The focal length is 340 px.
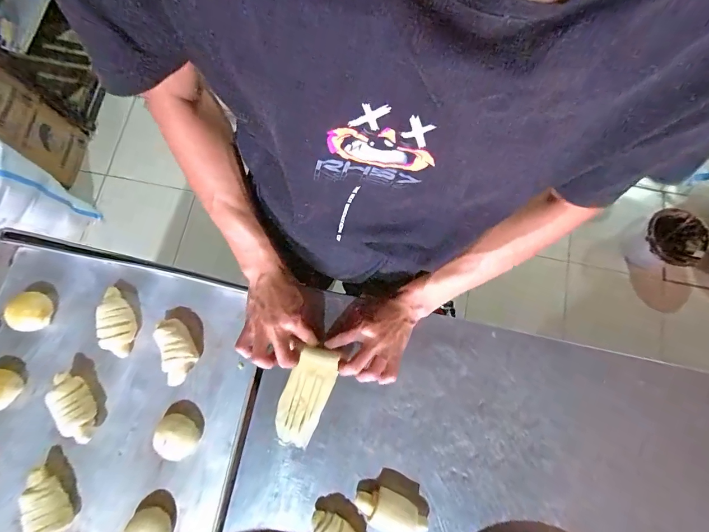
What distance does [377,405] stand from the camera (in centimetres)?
50.5

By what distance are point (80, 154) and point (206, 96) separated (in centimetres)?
154.7

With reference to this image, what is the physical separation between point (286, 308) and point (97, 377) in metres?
0.321

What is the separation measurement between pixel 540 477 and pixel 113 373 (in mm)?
641

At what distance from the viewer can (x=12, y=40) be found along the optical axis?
1.160 m

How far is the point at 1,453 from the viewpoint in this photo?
0.482 meters

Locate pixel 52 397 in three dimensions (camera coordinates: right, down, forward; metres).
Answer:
(-0.406, 0.178, 0.460)

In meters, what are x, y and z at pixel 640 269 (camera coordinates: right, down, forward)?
(1.273, 0.014, 1.523)

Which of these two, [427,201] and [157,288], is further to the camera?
[157,288]

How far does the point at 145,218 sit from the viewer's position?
1.596m

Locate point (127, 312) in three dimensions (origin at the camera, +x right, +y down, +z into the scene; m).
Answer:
(-0.334, 0.069, 0.503)

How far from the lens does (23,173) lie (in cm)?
117.4

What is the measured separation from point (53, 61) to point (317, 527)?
187.0cm

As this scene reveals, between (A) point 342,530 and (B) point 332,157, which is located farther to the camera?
(A) point 342,530

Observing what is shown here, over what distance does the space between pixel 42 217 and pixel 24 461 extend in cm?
108.5

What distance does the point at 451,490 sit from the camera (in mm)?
488

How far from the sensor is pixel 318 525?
1.465ft

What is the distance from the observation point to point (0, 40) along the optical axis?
44.28 inches

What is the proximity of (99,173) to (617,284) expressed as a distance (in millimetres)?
2343

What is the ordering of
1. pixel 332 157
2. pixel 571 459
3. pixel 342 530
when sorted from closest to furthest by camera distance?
pixel 332 157 < pixel 342 530 < pixel 571 459

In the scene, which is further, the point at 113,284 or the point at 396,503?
the point at 113,284

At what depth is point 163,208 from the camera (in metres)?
1.664

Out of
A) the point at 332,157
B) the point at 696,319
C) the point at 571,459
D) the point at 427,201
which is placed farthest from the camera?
the point at 696,319
